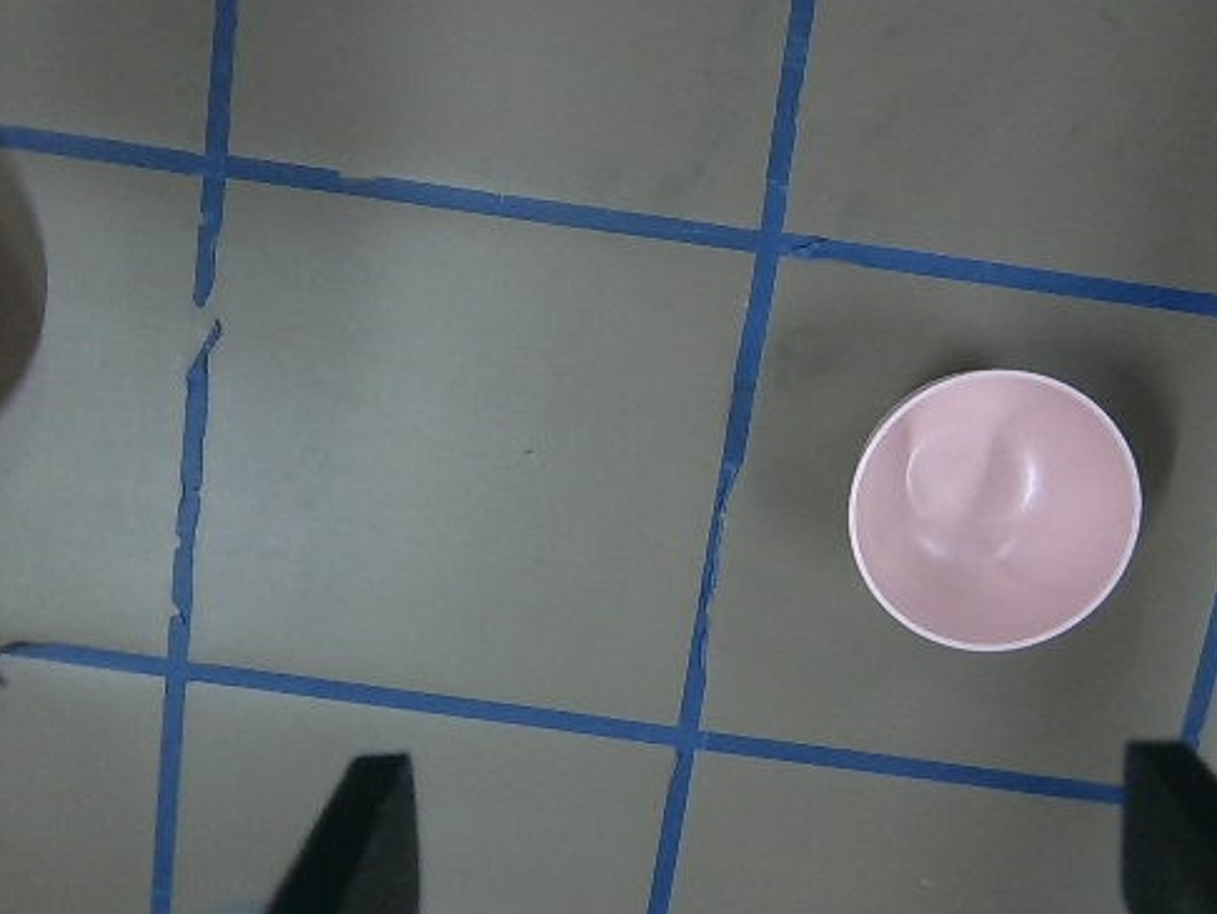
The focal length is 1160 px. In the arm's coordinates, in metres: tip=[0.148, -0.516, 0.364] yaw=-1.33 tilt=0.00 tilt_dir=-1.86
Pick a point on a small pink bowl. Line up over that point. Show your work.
Small pink bowl: pixel (997, 484)
Where the gripper would land: (706, 398)
Error right in the picture: about 0.132 m
Error up in the picture: about -0.043 m
Picture right, in the arm's axes = (cos(yaw), sin(yaw)) = (cos(-1.33), sin(-1.33)) = (0.238, -0.971)
Picture up, in the arm's axes = (-sin(yaw), cos(yaw)) = (0.971, 0.238)
Move = error right * picture right + error up * picture up = 0.132 * (0.238, -0.971) + (-0.043) * (0.971, 0.238) = (-0.010, -0.138) m
Target = tip + move = (0.148, -0.516) + (-0.010, -0.138) = (0.138, -0.654) m
Length of the move = sqrt((-0.010)^2 + (-0.138)^2) = 0.138 m
Already lined up (within 0.02 m)? 0.138 >= 0.02, so no
